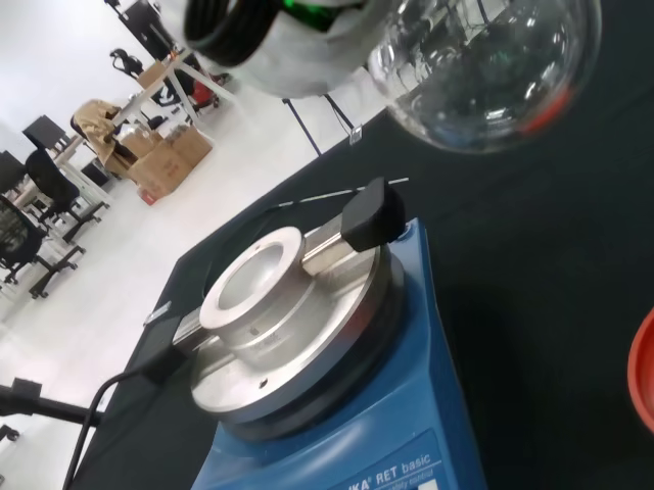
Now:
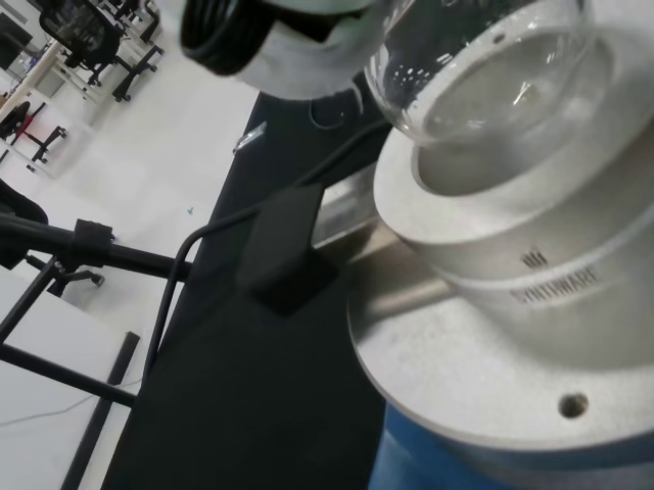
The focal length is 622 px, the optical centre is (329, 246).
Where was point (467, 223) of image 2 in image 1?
[228, 318]
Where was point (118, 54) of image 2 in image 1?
[38, 254]
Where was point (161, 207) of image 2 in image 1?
[72, 400]
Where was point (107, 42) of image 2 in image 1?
[28, 243]
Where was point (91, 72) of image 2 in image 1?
[8, 271]
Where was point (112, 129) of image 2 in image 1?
[26, 325]
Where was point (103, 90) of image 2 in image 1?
[20, 288]
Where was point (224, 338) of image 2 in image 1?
[127, 455]
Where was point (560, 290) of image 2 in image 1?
[266, 344]
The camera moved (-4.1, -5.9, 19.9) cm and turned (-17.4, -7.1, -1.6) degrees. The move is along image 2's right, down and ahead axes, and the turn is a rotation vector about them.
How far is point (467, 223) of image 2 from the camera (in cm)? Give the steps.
Match in image 1: (228, 318)
Lens distortion: small
With the camera's turn undone = (228, 318) rotated by (17.4, 7.1, 1.6) degrees = (306, 126)
Shift in x = 306 - 467 = -161 px
Pixels from centre = 306 - 329 = -23 px
Depth = (focal length * move right - pixels from centre * move ahead) / shift = (622 * (-4.1) - (-23) * 19.9) / (-161) = (-2550.2 - (-457.7)) / (-161) = -2092.5 / (-161) = 13.0 cm
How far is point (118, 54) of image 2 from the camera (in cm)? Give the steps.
Match in image 1: (38, 254)
Lens distortion: small
With the camera's turn undone = (38, 254) rotated by (17.4, 7.1, 1.6) degrees = (120, 57)
Shift in y = 57 - 54 = 3 px, too small to triangulate
Estimated depth ≈ 550.4 cm
